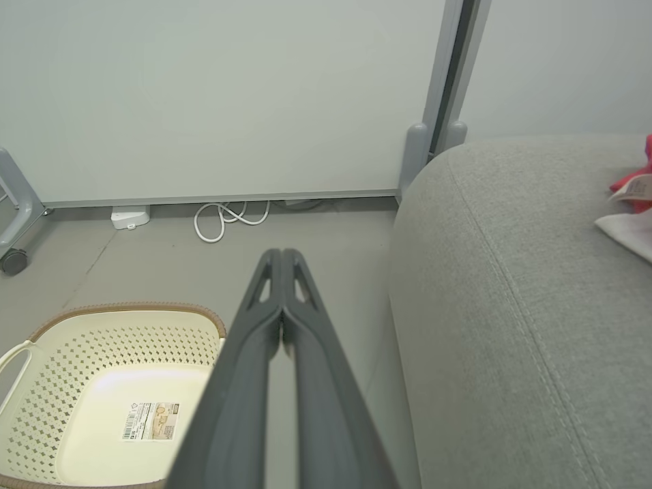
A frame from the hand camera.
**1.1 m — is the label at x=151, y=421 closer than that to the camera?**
Yes.

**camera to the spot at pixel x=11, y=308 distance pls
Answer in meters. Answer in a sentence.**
From the viewpoint of this photo, the spot at pixel x=11, y=308 is 0.629 m away.

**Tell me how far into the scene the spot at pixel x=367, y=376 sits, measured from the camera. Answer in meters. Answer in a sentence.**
The camera's distance to the spot at pixel x=367, y=376 comes out to 0.565 m.

